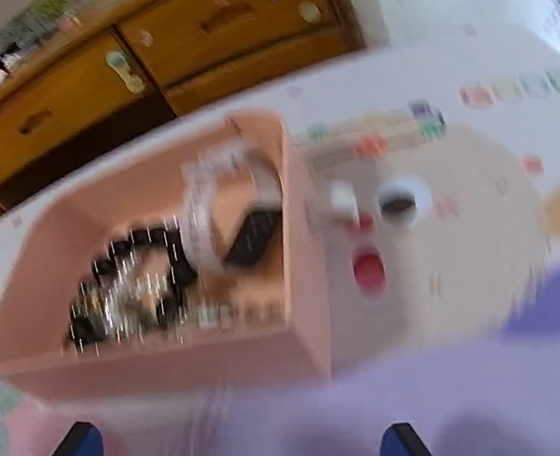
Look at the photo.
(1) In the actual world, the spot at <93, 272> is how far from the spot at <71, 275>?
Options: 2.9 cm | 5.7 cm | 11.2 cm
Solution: 2.9 cm
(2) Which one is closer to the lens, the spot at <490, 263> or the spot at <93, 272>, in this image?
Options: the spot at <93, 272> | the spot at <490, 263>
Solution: the spot at <490, 263>
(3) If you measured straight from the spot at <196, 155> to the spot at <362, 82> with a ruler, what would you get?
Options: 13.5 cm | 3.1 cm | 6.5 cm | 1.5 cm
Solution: 13.5 cm
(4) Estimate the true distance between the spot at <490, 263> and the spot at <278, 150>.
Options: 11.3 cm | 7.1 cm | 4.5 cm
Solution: 11.3 cm
